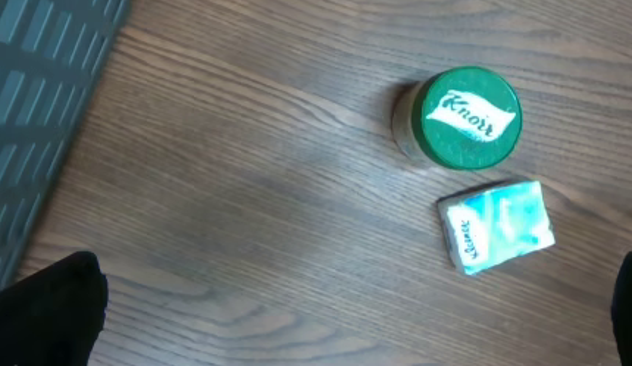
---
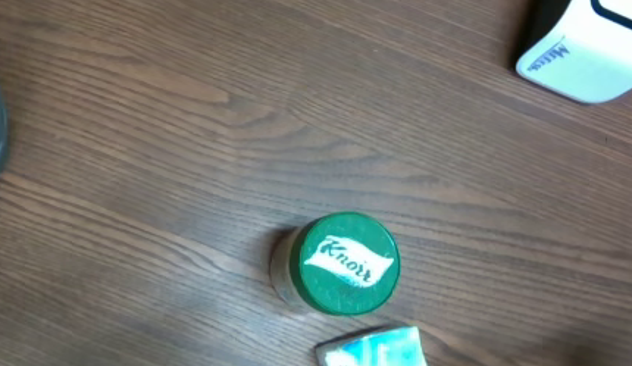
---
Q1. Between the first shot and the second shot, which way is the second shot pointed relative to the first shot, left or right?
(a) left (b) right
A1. (b)

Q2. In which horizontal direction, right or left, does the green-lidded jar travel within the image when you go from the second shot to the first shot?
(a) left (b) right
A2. (b)

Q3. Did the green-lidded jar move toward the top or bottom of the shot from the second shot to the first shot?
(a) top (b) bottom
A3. (a)

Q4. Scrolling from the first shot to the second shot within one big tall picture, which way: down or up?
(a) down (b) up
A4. (b)

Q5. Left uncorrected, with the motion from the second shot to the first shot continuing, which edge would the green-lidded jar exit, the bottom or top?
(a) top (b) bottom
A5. (a)

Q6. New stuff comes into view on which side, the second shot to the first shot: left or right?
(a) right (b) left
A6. (b)

